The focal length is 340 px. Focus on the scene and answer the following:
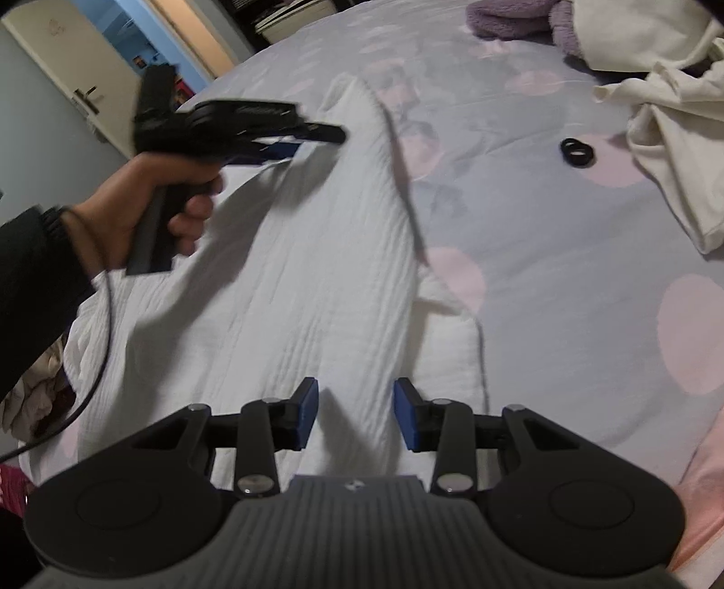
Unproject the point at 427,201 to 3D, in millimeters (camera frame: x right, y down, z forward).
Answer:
(42, -59, 207)

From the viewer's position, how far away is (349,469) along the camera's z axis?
124 mm

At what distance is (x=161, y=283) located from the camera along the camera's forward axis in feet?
0.994

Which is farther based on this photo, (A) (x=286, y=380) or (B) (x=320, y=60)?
(B) (x=320, y=60)

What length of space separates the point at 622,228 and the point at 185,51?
151.26 inches

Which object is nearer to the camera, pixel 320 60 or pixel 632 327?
pixel 632 327

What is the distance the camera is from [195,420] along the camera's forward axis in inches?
3.01

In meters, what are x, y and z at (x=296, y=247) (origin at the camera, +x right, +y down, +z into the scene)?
(-0.041, -0.029, 0.207)

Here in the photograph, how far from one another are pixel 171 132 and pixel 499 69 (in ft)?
1.021

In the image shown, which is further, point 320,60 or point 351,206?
point 320,60

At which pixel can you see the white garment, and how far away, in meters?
[317,254], 0.190 meters

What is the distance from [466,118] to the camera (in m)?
0.243

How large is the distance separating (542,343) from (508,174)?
114 mm

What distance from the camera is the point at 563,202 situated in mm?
163

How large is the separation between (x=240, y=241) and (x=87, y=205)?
135 millimetres

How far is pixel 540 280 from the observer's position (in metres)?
0.148

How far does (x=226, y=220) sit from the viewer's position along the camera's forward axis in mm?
299

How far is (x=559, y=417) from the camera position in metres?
0.113
